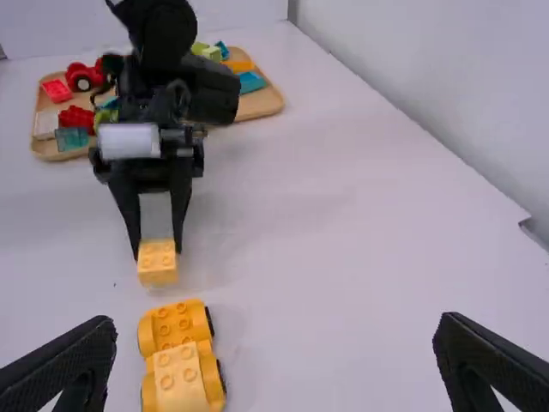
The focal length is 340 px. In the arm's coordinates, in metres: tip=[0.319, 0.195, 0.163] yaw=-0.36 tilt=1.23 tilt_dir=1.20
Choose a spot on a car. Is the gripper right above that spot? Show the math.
Car: at (174, 324)
Where the gripper would land: below the picture
Offset right in the picture ≈ -0.083 m
Offset up in the picture ≈ 0.090 m
Picture right, in the arm's axes = (cos(yaw), sin(yaw)) = (cos(-0.36), sin(-0.36)) = (0.936, -0.352)
Picture up, in the arm's axes = (-sin(yaw), cos(yaw)) = (0.352, 0.936)
Move = offset right · picture right + offset up · picture up = -0.083 · (0.936, -0.352) + 0.090 · (0.352, 0.936) = (-0.046, 0.113) m
Goal = tip + move = (0.319, 0.195) + (-0.046, 0.113) = (0.273, 0.308) m
Distance to move = √((-0.046)² + 0.113²) = 0.122 m
Lined up (within 0.02 m)? 0.122 ≥ 0.02, so no
